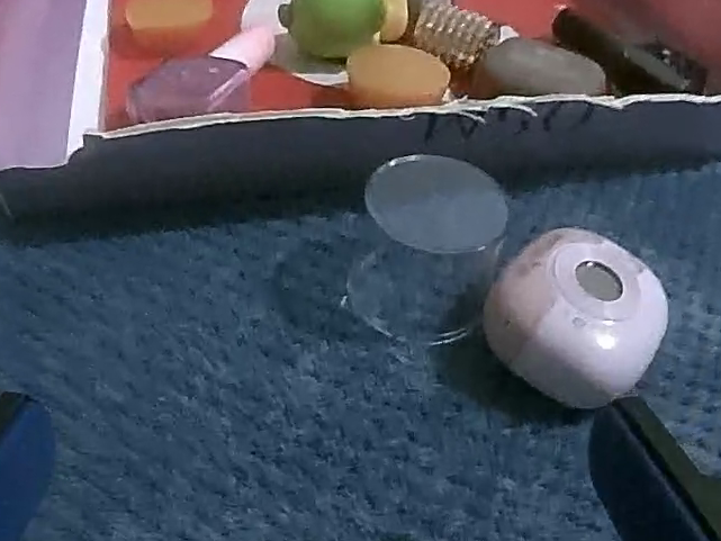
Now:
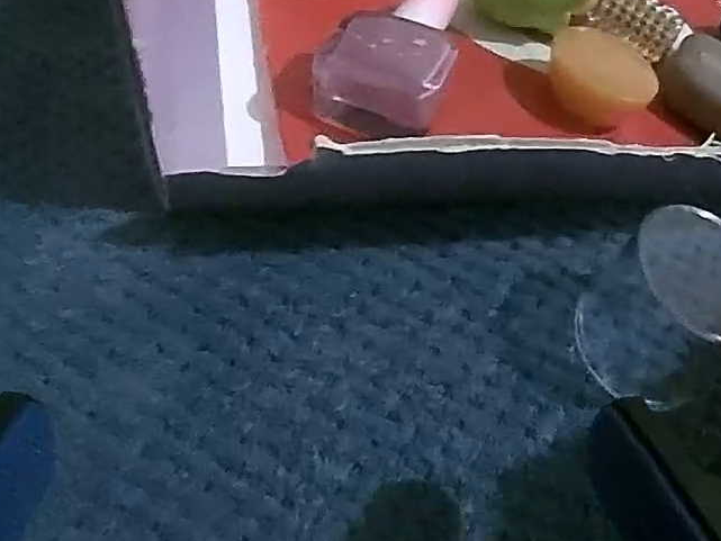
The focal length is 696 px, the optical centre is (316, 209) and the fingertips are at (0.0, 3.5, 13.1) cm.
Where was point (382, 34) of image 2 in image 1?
[183, 69]
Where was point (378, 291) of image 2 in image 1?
[167, 262]
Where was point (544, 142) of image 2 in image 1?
[273, 113]
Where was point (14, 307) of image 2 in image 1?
out of view
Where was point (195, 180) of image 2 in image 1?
[9, 177]
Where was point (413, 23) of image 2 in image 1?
[218, 59]
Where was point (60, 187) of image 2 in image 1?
out of view
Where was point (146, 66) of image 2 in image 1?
out of view
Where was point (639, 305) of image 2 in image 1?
[421, 262]
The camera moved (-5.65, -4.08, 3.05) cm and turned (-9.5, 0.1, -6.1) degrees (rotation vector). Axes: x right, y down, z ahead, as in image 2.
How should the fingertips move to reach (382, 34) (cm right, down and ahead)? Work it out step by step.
In image 1: (183, 69)
Lens distortion: small
With the camera's turn undone = (183, 69) rotated by (9.5, -0.1, 6.1) degrees = (198, -71)
Parallax in x = 198 - 382 = -184 px
Pixels from centre = 198 - 316 = -118 px
Depth = (focal length × move right - pixels from centre × move ahead) / parallax = (696 × (-5.65) - (-118) × 3.05) / (-184) = (-3932.4 - (-359.9)) / (-184) = -3572.5 / (-184) = 19.4 cm
Right of the camera = (x - centre x) × depth / focal length = (382 - 316) × 19.4 / 696 = 1.8 cm
Down from the camera = (y - centre y) × depth / focal length = (34 - 209) × 19.4 / 696 = -4.9 cm
From the fingertips = (right, down, depth) - fingertips = (1.8, -4.9, 19.4) - (0.0, 3.5, 13.1) = (1.8, -8.4, 6.3) cm
Between the fingers? no
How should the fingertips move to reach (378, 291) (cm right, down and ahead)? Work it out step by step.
In image 1: (167, 262)
Lens distortion: small
With the camera's turn undone = (167, 262) rotated by (9.5, -0.1, 6.1) degrees = (167, 130)
Parallax in x = 167 - 378 = -211 px
Pixels from centre = 167 - 316 = -149 px
Depth = (focal length × move right - pixels from centre × move ahead) / parallax = (696 × (-5.65) - (-149) × 3.05) / (-211) = (-3932.4 - (-454.45)) / (-211) = -3477.95 / (-211) = 16.5 cm
Right of the camera = (x - centre x) × depth / focal length = (378 - 316) × 16.5 / 696 = 1.5 cm
Down from the camera = (y - centre y) × depth / focal length = (291 - 209) × 16.5 / 696 = 1.9 cm
From the fingertips = (right, down, depth) - fingertips = (1.5, 1.9, 16.5) - (0.0, 3.5, 13.1) = (1.5, -1.6, 3.4) cm
Between the fingers? no
